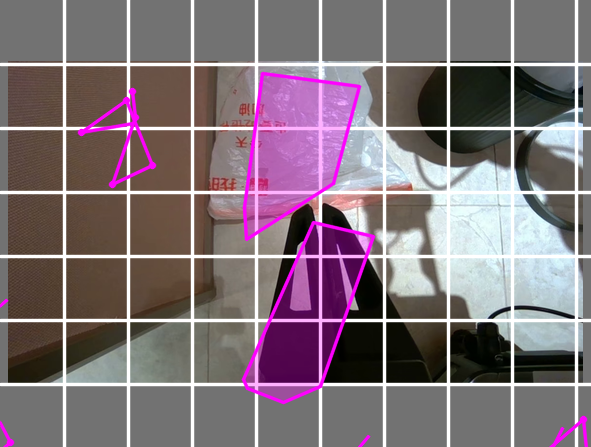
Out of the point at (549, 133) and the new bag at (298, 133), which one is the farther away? The point at (549, 133) is the more distant one.
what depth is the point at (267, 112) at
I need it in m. 0.559 m or so.
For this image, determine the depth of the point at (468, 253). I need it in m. The camera is 0.673 m from the point at (468, 253).
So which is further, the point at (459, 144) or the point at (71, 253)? The point at (459, 144), it's more distant.
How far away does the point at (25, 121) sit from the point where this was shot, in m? Depth: 0.194 m.
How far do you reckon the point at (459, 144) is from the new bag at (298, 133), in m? roughly 0.342 m
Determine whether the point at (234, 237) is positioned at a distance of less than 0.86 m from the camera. Yes.
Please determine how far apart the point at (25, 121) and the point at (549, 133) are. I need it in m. 0.902 m or so.
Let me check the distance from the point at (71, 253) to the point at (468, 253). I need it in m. Approximately 0.691 m.
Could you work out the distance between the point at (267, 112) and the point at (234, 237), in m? 0.255 m or so.
